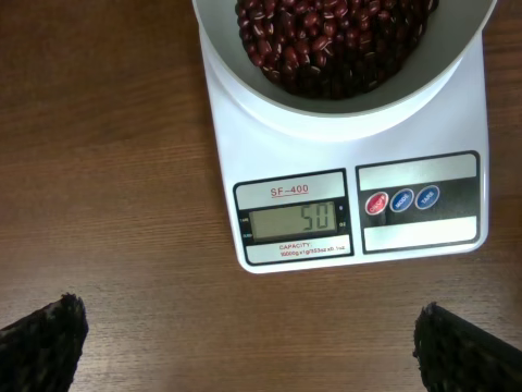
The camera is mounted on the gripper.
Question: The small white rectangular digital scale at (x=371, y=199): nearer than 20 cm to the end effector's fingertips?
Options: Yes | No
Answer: Yes

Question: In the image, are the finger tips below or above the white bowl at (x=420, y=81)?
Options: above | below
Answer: below

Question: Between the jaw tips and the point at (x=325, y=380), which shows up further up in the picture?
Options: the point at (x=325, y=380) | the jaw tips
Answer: the jaw tips

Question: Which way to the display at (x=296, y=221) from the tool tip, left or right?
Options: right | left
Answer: right

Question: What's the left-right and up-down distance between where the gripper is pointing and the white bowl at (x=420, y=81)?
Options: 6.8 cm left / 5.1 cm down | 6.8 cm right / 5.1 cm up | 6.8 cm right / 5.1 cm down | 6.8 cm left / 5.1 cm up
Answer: 6.8 cm right / 5.1 cm up

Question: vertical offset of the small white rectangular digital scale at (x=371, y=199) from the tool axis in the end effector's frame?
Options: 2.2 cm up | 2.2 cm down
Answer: 2.2 cm down

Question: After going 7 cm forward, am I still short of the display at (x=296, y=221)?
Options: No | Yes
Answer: Yes

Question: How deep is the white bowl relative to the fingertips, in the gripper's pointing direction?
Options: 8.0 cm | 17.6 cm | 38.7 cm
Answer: 8.0 cm

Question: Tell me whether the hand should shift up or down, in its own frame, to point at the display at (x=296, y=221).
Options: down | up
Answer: down

